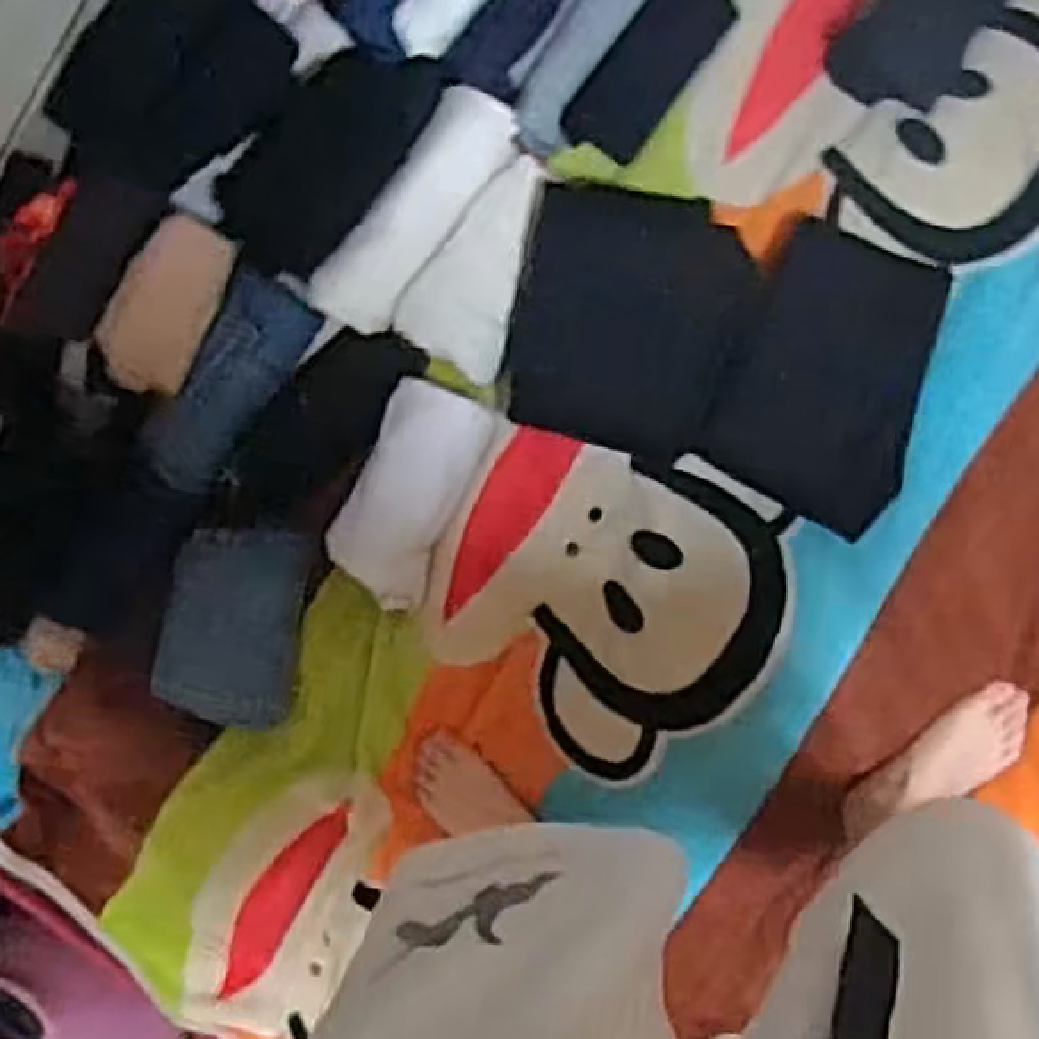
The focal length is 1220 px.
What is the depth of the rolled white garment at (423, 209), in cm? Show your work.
Opposite edges: (496, 99), (334, 323)
True span: about 28.9 cm
Span in the image = sqrt((496 - 334)^2 + (323 - 99)^2) = 276 px
Depth = focal length * true span / span in the image = 1220 * 28.9 / 276 = 127.7 cm
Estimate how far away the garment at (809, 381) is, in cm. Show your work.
Opposite edges: (894, 253), (790, 512)
True span: about 29.0 cm
Span in the image = sqrt((894 - 790)^2 + (512 - 253)^2) = 279 px
Depth = focal length * true span / span in the image = 1220 * 29.0 / 279 = 126.8 cm
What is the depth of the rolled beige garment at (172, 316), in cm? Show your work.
Opposite edges: (204, 224), (122, 389)
True span: about 19.4 cm
Span in the image = sqrt((204 - 122)^2 + (389 - 224)^2) = 184 px
Depth = focal length * true span / span in the image = 1220 * 19.4 / 184 = 128.6 cm
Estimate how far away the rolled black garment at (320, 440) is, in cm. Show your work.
Opposite edges: (395, 336), (232, 528)
True span: about 26.7 cm
Span in the image = sqrt((395 - 232)^2 + (528 - 336)^2) = 252 px
Depth = focal length * true span / span in the image = 1220 * 26.7 / 252 = 129.3 cm
